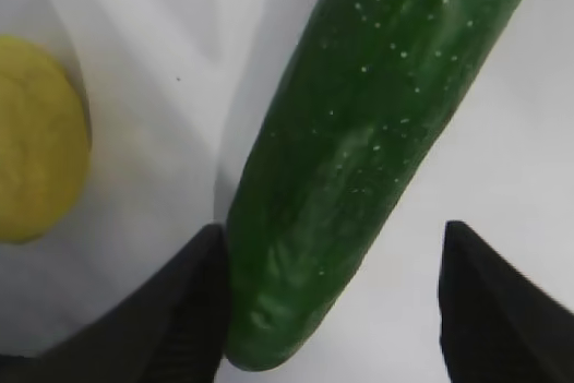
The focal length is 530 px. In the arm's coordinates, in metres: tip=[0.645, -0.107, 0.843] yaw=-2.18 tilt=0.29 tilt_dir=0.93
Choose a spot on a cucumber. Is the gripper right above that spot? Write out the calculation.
Cucumber: pixel (377, 112)
Going straight down, the gripper lands at: (350, 215)
Error right in the image ≈ 0.005 m
Error up in the image ≈ 0.028 m
Image right, in the arm's axes = (cos(yaw), sin(yaw)) = (cos(-2.18), sin(-2.18)) = (-0.572, -0.820)
Image up, in the arm's axes = (-sin(yaw), cos(yaw)) = (0.820, -0.572)
Move = error right · image right + error up · image up = 0.005 · (-0.572, -0.820) + 0.028 · (0.820, -0.572) = (0.020, -0.020) m
Goal = tip + move = (0.645, -0.107) + (0.020, -0.020) = (0.665, -0.127) m
Distance to move = √(0.020² + (-0.020)²) = 0.028 m
Lined up (within 0.02 m)? 0.028 ≥ 0.02, so no
